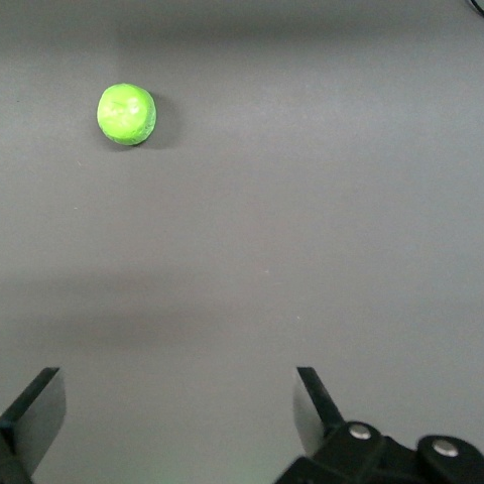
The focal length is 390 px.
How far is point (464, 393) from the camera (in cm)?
60.6
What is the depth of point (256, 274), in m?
0.573
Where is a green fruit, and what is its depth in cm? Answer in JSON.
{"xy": [126, 115], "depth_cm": 46.7}
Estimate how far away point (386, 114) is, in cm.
52.5
